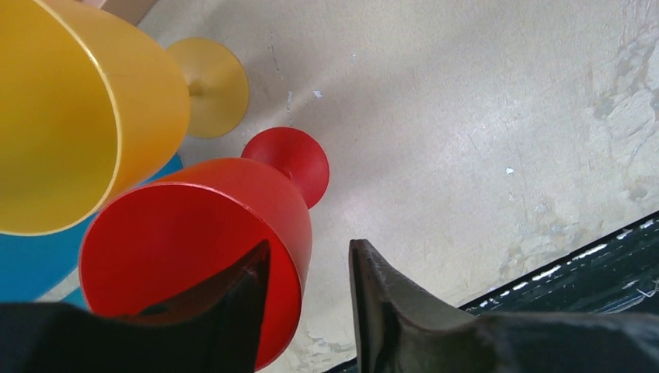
end effector lateral offset to the yellow cup at column 95, row 97	121 millimeters left.
fingertips to the yellow cup at column 95, row 97 along approach axis	75 millimeters.
